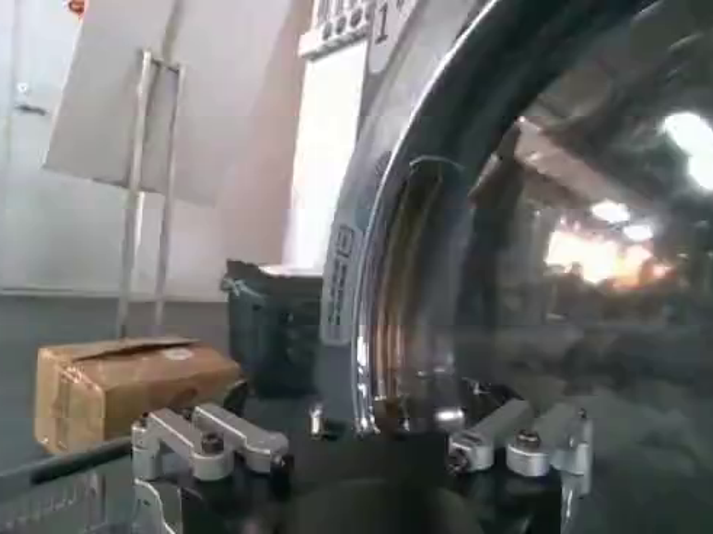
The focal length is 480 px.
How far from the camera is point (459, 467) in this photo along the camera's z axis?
5.47 inches

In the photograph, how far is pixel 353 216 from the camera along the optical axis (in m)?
0.331

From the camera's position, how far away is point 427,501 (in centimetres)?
12.6

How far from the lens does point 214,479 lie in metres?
0.130

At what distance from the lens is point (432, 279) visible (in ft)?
1.113

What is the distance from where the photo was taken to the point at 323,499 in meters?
0.123
